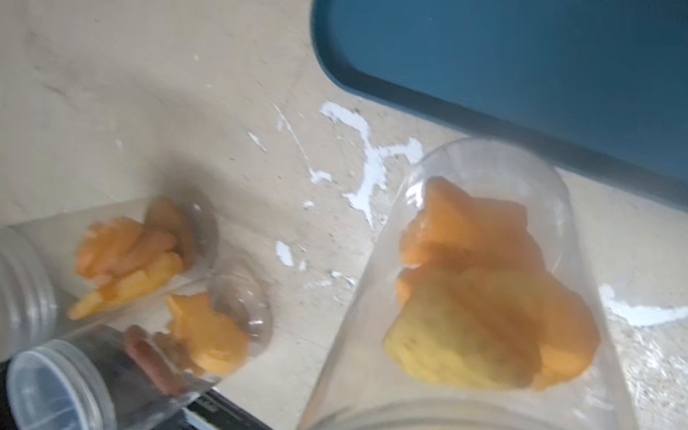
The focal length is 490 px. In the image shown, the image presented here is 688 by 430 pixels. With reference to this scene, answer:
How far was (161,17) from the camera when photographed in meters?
0.368

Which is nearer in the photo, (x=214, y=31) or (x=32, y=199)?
(x=214, y=31)

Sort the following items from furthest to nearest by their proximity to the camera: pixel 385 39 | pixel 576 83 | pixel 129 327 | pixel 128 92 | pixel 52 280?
1. pixel 128 92
2. pixel 129 327
3. pixel 52 280
4. pixel 385 39
5. pixel 576 83

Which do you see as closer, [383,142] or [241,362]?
[383,142]

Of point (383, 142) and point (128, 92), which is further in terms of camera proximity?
point (128, 92)

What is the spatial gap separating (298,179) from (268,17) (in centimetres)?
9.5

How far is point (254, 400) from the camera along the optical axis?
0.388 m

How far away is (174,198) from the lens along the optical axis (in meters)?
0.396

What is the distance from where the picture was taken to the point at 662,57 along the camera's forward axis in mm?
193

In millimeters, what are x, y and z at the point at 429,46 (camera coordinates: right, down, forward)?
(47, -84, 256)

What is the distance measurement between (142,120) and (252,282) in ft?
0.462

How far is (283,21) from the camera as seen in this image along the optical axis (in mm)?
312

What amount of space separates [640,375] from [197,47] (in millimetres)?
330

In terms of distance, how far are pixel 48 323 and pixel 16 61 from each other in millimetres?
270

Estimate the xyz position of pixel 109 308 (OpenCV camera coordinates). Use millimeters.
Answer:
(-133, 51, 332)

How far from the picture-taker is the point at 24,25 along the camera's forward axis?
0.456 meters

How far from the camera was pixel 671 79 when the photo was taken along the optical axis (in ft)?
0.631

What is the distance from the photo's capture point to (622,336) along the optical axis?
0.749 ft

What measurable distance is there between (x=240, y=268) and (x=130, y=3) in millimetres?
192

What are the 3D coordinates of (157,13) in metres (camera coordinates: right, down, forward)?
(-0.123, -0.131, 0.371)

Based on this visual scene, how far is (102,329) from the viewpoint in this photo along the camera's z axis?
30.9cm

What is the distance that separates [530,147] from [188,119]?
244 millimetres

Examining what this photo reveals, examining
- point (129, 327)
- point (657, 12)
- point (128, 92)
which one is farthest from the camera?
point (128, 92)
